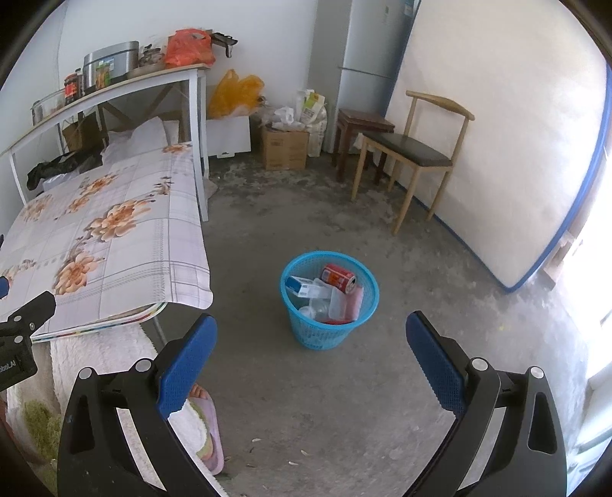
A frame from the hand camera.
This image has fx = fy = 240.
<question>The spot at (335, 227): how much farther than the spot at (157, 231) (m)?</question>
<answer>roughly 0.849 meters</answer>
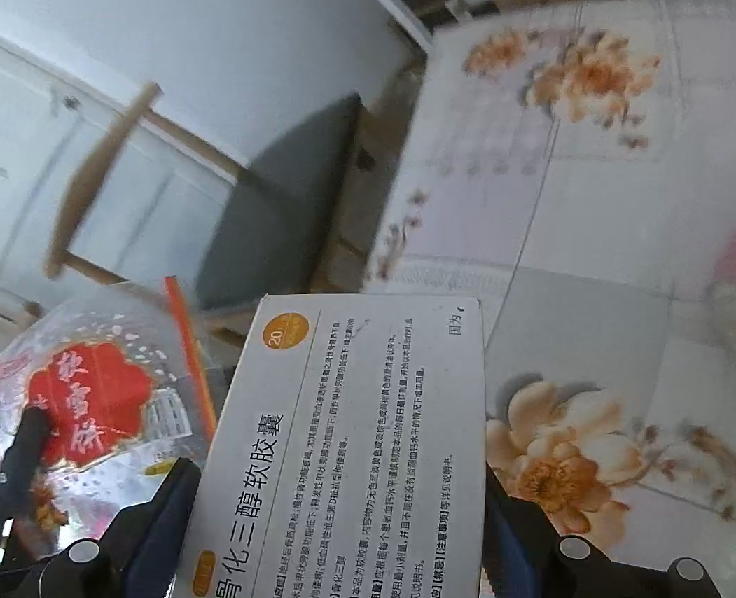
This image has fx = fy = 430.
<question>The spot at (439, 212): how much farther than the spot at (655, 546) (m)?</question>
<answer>roughly 0.180 meters</answer>
